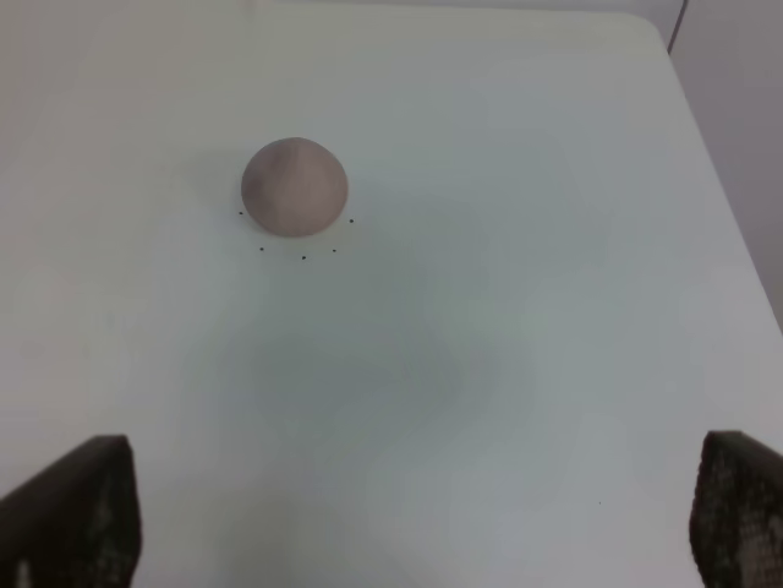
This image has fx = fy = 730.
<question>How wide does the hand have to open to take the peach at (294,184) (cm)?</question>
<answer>7.0</answer>
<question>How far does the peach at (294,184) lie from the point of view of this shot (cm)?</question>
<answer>46.0</answer>
